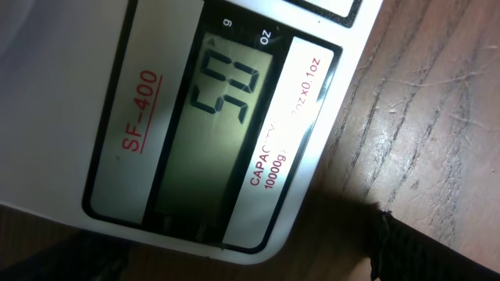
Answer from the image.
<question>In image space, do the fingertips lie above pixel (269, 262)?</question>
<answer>yes</answer>
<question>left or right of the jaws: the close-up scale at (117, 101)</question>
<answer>left</answer>
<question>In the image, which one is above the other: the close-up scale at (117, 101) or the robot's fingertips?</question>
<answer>the close-up scale at (117, 101)</answer>
